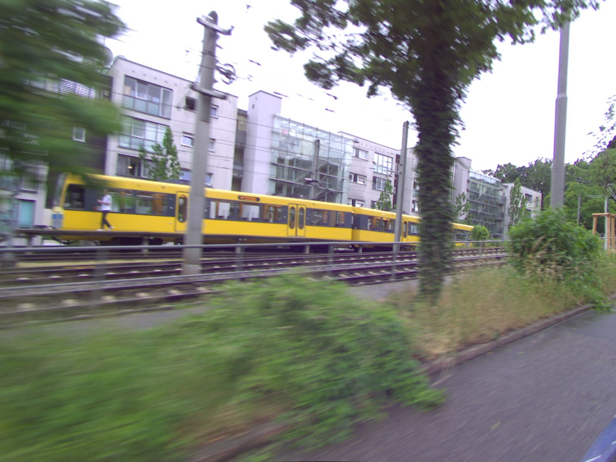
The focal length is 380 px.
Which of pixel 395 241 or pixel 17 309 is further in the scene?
pixel 395 241

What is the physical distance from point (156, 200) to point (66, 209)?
16.8 feet

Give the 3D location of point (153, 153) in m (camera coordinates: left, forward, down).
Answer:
(11.42, 28.55, -5.53)

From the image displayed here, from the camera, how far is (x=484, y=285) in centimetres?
645

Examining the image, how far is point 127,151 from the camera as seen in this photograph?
2750 centimetres

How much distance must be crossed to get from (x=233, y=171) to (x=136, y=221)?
17.1 metres

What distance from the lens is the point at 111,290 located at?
8.13m

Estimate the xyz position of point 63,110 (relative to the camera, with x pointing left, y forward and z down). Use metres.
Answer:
(1.38, 2.20, -0.66)

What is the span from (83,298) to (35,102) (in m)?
6.65

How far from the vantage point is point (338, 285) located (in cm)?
807

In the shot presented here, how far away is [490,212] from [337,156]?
31958mm

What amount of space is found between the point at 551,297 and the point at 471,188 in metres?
52.4

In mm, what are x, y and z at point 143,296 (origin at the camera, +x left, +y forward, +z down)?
(3422, 8080, 1311)

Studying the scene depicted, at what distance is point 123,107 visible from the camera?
2.74 meters

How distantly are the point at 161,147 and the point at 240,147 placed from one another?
7.97m

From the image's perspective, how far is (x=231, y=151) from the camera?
3243cm

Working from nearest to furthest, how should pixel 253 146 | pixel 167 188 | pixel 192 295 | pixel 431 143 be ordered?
pixel 431 143 → pixel 192 295 → pixel 167 188 → pixel 253 146

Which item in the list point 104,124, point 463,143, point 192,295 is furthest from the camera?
point 192,295

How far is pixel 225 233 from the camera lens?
70.3ft

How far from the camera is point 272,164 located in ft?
112

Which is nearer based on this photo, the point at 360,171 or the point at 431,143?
the point at 431,143

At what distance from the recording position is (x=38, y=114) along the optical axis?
2102mm

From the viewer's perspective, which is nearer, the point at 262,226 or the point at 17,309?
the point at 17,309
